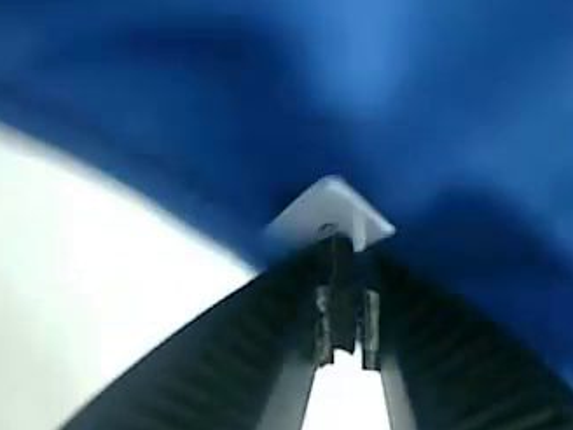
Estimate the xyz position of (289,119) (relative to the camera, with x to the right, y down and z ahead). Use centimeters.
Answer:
(0.0, -1.7, 14.4)

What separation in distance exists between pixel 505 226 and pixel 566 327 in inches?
1.06

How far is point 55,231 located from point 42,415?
0.249ft

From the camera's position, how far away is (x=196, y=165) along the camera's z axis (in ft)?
0.511

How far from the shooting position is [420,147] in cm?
14.0

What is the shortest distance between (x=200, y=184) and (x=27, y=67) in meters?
0.037

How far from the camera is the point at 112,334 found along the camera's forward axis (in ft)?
0.676

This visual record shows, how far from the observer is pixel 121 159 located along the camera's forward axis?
158 millimetres

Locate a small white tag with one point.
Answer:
(331, 212)

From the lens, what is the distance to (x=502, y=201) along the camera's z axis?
0.143m

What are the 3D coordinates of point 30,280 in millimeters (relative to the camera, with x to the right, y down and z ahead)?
(-60, 15, 199)

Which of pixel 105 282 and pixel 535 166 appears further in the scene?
pixel 105 282

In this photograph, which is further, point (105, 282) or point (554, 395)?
point (105, 282)

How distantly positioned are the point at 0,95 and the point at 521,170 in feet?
0.320

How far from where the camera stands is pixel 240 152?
152 millimetres

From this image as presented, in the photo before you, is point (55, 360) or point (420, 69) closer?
point (420, 69)

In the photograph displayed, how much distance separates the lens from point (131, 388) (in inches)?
3.99

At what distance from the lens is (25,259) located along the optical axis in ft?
0.636
